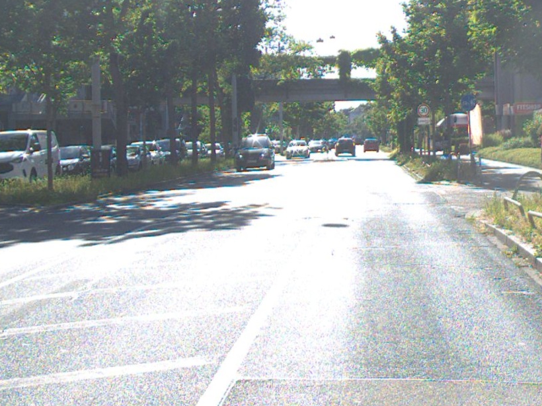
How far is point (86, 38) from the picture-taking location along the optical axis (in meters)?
31.9

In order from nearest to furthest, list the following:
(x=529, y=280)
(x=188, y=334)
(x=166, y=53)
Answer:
(x=188, y=334) → (x=529, y=280) → (x=166, y=53)

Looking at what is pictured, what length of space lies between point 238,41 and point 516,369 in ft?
162

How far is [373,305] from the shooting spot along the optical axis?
33.0 ft

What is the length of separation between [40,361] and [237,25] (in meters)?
48.5

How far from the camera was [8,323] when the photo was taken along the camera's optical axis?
370 inches

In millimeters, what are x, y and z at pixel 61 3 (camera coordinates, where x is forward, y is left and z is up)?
(33266, 6377, 5822)

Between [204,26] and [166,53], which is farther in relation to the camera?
[204,26]

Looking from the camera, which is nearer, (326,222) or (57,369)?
(57,369)

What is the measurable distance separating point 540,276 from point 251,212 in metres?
10.7

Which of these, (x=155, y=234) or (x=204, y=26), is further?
(x=204, y=26)

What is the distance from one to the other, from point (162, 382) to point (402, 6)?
40901mm

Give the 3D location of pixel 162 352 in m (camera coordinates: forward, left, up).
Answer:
(8.02, 0.78, -1.04)

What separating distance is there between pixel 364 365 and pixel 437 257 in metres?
6.59

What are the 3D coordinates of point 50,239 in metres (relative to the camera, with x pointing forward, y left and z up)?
(18.29, 3.62, -0.57)

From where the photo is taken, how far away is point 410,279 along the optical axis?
11797mm

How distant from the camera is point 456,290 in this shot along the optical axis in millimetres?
11117

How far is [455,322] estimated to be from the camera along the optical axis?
30.2 ft

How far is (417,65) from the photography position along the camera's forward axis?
147 ft

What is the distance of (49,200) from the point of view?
29.5 meters

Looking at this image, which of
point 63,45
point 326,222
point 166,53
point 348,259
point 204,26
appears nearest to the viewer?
point 348,259

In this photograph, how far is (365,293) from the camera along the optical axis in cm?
1088

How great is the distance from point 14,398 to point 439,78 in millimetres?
34688
